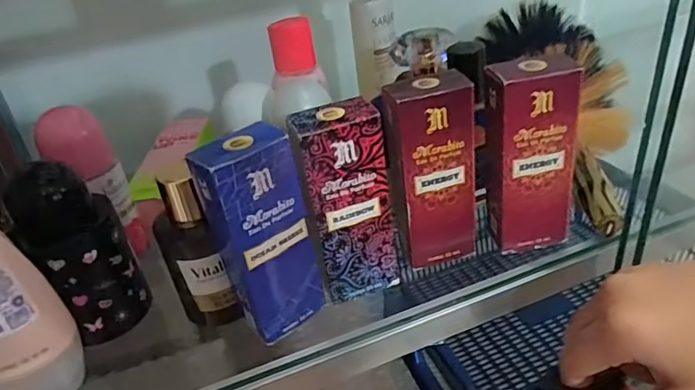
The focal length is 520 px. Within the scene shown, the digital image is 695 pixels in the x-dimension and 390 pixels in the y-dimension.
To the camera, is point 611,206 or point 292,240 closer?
point 292,240

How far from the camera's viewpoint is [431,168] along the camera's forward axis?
0.274 m

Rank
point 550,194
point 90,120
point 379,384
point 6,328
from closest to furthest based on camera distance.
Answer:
1. point 6,328
2. point 550,194
3. point 90,120
4. point 379,384

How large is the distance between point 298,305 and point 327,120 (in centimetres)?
10.1

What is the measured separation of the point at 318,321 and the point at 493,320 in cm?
15.7

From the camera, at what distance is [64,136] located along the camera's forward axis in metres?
0.299

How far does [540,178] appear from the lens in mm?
283

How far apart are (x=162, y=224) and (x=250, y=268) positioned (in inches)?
2.30

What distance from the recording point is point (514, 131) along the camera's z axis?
0.877 ft

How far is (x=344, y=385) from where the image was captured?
1.401 feet

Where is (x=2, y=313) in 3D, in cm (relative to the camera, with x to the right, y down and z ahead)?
(-14.9, 5.1, 22.2)

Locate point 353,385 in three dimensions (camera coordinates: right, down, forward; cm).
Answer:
(0.5, 15.7, 42.6)

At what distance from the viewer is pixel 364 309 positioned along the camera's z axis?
0.449m

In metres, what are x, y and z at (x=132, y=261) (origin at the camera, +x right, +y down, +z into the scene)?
(-0.122, 0.038, 0.292)

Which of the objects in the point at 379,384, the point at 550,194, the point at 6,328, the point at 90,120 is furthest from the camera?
the point at 379,384

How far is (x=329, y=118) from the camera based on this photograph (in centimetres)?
24.5

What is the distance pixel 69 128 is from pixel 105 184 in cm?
3.9

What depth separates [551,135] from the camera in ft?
0.887

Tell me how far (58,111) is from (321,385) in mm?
284

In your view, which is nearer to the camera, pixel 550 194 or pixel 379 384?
pixel 550 194

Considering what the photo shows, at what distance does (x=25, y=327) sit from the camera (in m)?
0.230

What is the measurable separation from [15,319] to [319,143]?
6.10 inches

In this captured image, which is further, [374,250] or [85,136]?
[85,136]
